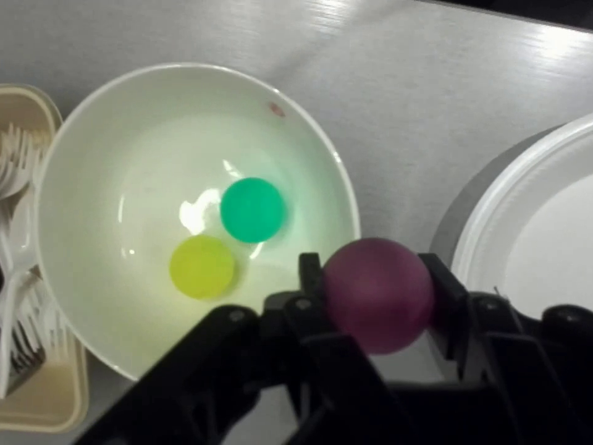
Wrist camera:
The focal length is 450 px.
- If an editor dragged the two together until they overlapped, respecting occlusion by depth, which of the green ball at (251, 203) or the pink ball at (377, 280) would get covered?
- the green ball
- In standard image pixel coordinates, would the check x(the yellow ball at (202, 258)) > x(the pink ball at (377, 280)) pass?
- no
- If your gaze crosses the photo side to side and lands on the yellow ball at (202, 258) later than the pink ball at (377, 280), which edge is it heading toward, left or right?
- left
